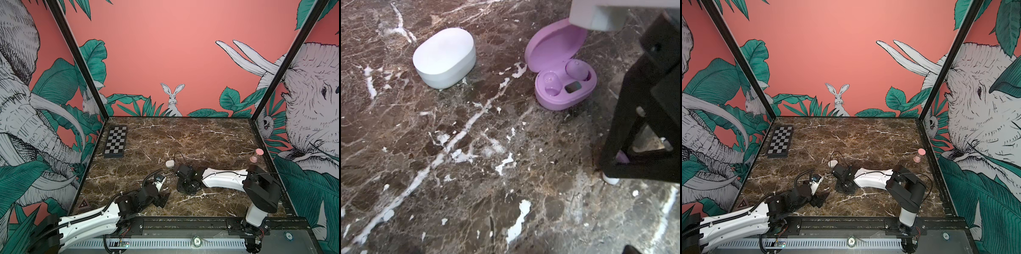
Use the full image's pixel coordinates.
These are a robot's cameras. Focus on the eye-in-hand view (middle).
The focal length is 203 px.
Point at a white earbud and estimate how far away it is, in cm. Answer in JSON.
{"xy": [611, 180], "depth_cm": 16.7}
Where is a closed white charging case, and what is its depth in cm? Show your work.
Position in the image: (444, 58)
Opposite edges: (419, 75), (473, 40)
Span in the image = sqrt((473 - 419)^2 + (75 - 40)^2) = 64 px
Actual span: about 5.8 cm
Distance = focal length * actual span / span in the image = 203 * 5.8 / 64 = 18.4 cm
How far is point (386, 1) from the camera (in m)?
0.244
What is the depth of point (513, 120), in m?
0.186
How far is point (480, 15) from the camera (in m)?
0.240
